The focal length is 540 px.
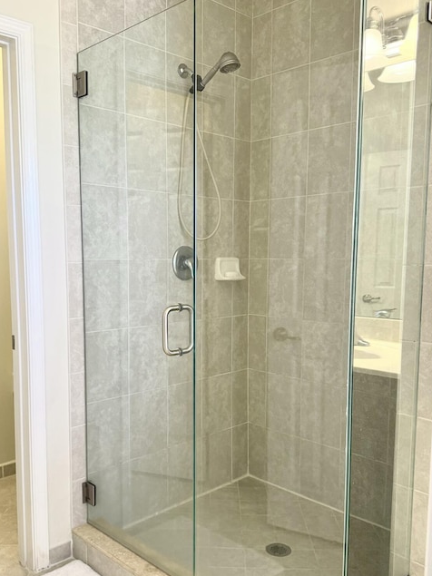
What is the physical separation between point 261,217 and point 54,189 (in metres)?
0.89

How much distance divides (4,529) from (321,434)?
1770mm

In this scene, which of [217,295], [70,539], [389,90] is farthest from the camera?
[70,539]

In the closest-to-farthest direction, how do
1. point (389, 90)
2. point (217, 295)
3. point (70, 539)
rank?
1. point (389, 90)
2. point (217, 295)
3. point (70, 539)

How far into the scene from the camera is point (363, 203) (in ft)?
5.05

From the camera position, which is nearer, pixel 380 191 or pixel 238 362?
pixel 380 191

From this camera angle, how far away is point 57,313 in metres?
2.28

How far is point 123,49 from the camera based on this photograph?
2.22 meters

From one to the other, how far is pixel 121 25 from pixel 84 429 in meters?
1.79

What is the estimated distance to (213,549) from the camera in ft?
6.37

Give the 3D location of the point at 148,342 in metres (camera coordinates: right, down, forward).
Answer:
(-0.28, 0.22, 2.22)

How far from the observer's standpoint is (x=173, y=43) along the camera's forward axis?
6.72 ft

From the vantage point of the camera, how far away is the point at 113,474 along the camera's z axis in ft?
7.68

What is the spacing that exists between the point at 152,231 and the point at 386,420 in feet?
3.67

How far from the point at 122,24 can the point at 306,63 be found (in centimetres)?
99

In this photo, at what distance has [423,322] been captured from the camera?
1758mm

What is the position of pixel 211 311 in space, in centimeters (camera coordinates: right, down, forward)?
(-2, 9, 200)

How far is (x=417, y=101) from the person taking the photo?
5.59ft

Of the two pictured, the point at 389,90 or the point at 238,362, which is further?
the point at 238,362

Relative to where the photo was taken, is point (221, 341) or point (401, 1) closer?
point (401, 1)

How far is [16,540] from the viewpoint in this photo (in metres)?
2.51

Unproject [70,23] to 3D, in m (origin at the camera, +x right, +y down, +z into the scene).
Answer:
(-0.60, -1.09, 2.27)

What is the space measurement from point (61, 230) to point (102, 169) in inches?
12.3
